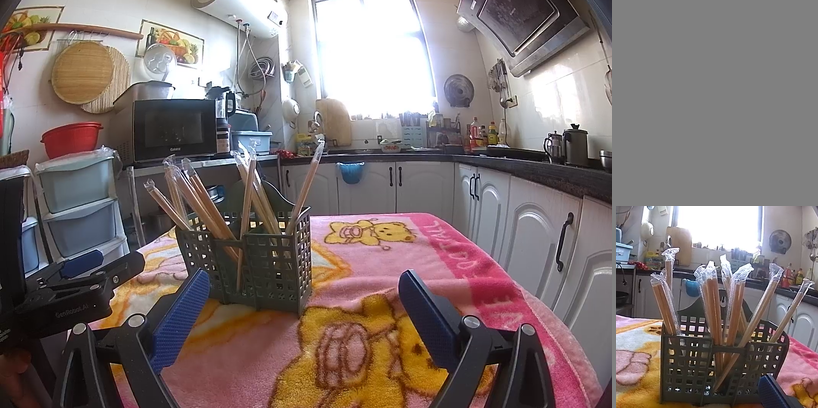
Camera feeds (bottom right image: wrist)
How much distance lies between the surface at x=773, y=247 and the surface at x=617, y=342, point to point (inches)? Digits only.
83.0

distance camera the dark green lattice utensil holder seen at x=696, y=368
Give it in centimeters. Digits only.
22.8

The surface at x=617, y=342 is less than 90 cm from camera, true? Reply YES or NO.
YES

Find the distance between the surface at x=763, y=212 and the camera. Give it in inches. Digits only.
81.3

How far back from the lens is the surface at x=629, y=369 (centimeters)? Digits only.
29.1

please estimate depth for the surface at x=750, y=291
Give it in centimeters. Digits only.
162.8

